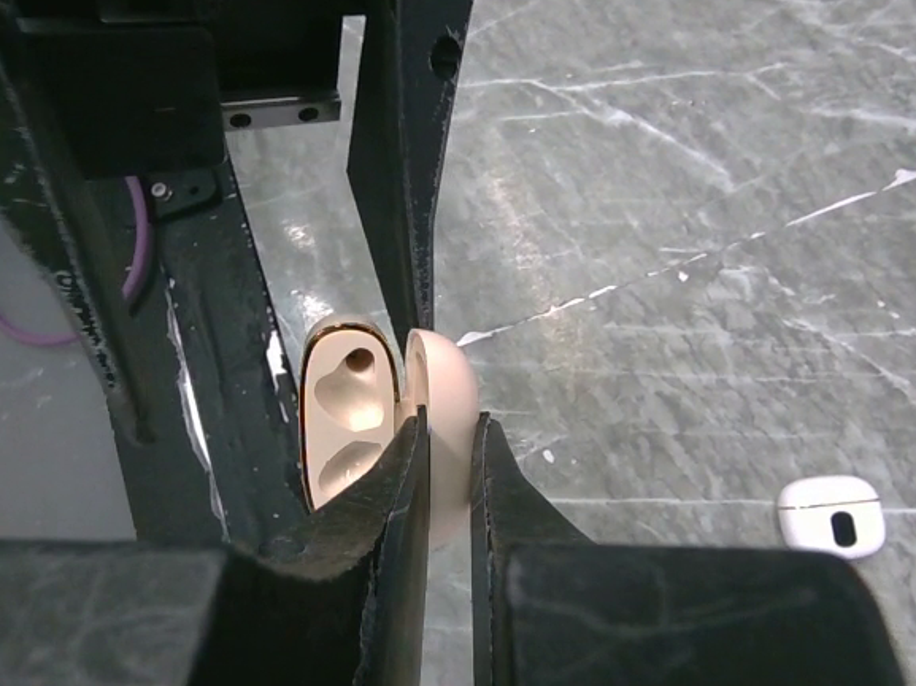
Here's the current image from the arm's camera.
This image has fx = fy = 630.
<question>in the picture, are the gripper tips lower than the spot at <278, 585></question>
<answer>No.</answer>
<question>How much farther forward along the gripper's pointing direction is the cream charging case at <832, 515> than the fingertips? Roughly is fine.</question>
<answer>~0.07m.</answer>
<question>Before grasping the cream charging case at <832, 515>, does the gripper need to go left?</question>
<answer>No.</answer>
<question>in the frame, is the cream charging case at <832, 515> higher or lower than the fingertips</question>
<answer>Lower.</answer>
